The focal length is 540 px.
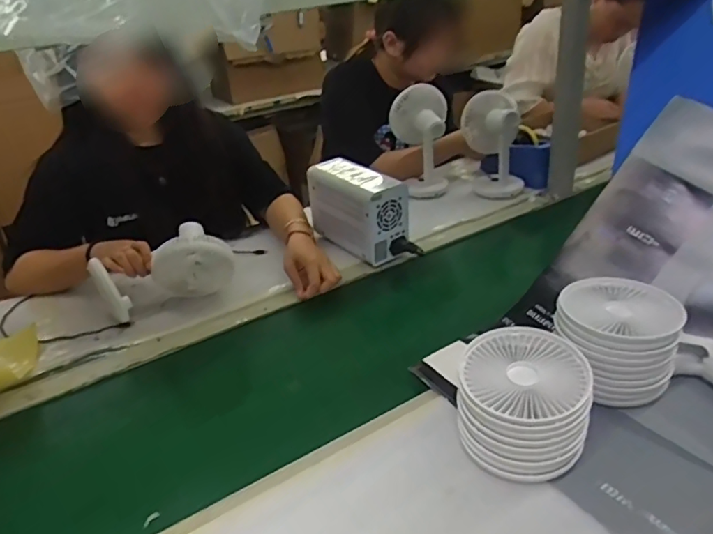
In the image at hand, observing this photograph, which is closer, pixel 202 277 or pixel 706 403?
pixel 706 403

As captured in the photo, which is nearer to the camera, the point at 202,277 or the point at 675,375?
the point at 675,375

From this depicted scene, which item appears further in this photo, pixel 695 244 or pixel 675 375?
pixel 695 244

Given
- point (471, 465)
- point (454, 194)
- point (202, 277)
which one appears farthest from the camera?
point (454, 194)

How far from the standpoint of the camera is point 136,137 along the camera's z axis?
1.04m

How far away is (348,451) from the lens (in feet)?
2.03

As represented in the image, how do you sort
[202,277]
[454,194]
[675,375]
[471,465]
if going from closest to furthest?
1. [471,465]
2. [675,375]
3. [202,277]
4. [454,194]

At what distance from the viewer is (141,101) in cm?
102.2

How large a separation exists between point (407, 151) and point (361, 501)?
858 millimetres

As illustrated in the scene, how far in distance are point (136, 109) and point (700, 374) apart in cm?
100.3

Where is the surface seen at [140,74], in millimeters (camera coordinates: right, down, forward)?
(-401, -357, 1002)

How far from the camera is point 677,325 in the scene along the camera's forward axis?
61.0 centimetres

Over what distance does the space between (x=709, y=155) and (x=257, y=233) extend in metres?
0.83

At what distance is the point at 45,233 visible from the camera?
3.564 feet

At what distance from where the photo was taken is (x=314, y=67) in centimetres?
278.4

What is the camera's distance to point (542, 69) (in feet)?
5.51

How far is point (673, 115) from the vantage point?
0.76m

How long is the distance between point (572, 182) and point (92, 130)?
1012mm

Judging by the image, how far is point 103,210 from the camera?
1.11m

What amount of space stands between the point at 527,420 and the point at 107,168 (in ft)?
3.06

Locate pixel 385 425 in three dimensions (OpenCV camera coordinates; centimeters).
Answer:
(3.5, 18.9, 64.3)

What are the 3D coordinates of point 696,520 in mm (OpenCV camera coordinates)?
(317, 237, 503)

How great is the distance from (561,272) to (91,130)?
0.90m
